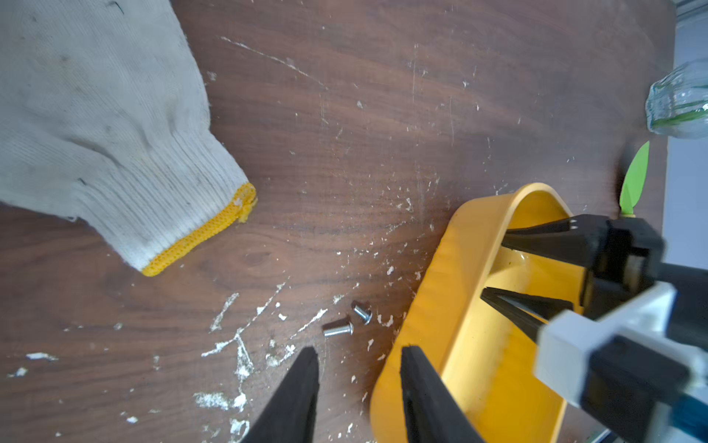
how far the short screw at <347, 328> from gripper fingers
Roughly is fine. It measures 0.10 m.
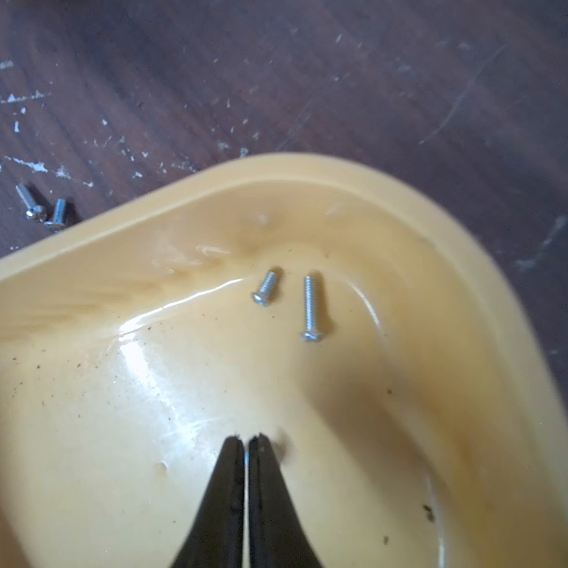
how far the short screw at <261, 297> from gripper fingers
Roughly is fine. It measures 0.06 m.
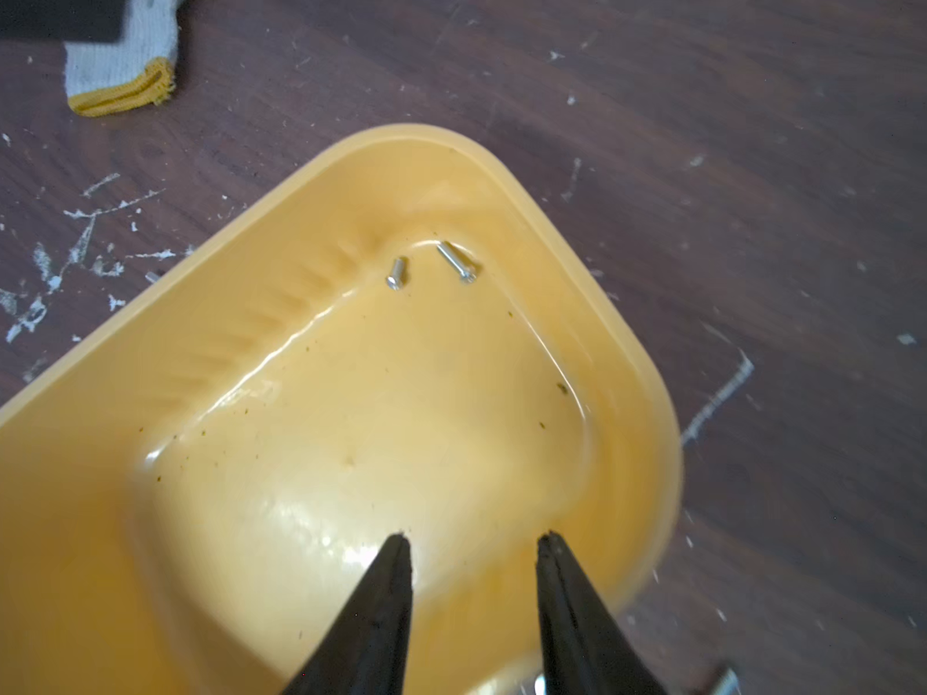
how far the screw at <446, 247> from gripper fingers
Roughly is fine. It measures 0.14 m.
